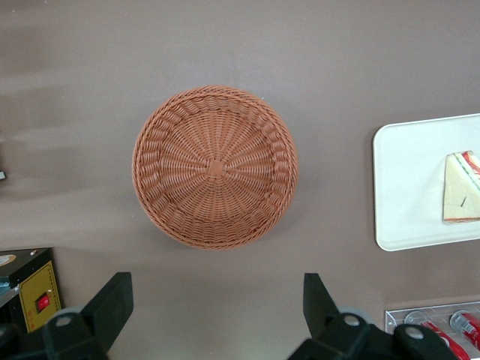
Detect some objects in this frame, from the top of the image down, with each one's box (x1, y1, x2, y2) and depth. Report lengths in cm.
1. brown wicker basket: [133, 86, 298, 250]; 55.9 cm
2. white rectangular tray: [373, 114, 480, 251]; 58.4 cm
3. black and yellow box: [0, 248, 62, 332]; 50.8 cm

